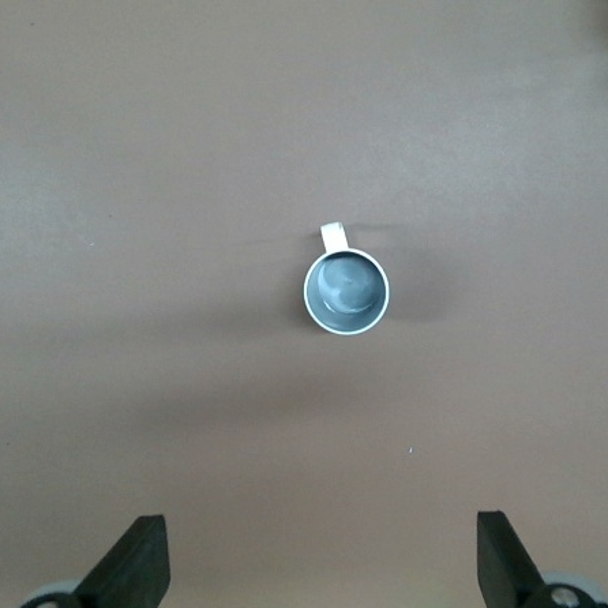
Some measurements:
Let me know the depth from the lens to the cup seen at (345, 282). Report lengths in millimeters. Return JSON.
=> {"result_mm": 588}
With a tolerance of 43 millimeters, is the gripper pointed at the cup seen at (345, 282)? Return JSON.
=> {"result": false}
